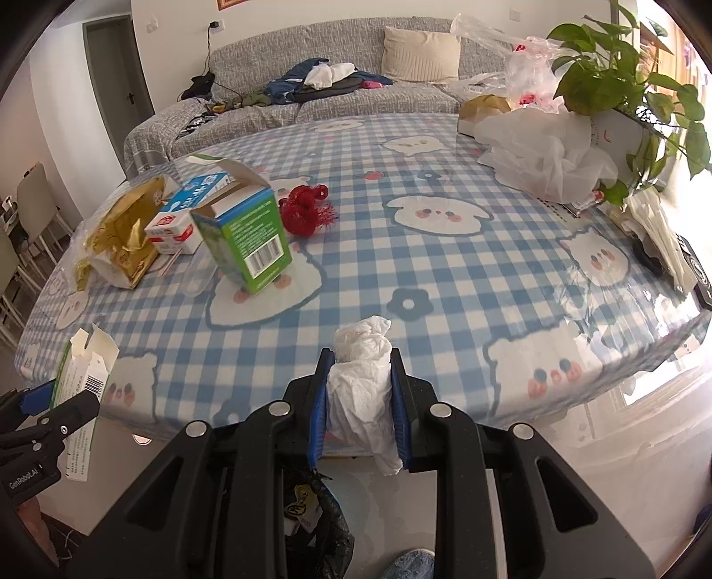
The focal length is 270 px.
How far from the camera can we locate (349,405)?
92 mm

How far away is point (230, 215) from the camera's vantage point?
0.161 meters

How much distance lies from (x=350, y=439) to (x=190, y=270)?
0.242 meters

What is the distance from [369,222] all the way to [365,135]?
27.3 cm

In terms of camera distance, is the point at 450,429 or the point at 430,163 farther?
the point at 430,163

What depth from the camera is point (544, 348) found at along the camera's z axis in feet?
0.532

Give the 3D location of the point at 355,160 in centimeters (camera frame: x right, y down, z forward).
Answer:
(-1.1, -18.6, 36.3)

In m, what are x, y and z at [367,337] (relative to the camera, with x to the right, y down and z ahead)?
(0.002, 0.020, 0.118)

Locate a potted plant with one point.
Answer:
(623, 89)

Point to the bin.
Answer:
[329,530]

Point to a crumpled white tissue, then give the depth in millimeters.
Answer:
(363, 382), 97 millimeters

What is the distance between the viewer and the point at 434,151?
1.219 ft

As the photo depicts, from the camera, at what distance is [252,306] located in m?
0.207

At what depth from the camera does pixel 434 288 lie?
205mm

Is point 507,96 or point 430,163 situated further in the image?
point 507,96

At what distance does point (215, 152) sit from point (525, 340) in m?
0.645

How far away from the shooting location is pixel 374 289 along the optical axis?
0.208 metres

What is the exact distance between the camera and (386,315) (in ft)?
0.632

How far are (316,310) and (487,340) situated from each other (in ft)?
0.407

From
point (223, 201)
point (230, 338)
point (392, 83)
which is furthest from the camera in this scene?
point (392, 83)

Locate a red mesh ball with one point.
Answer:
[307,206]
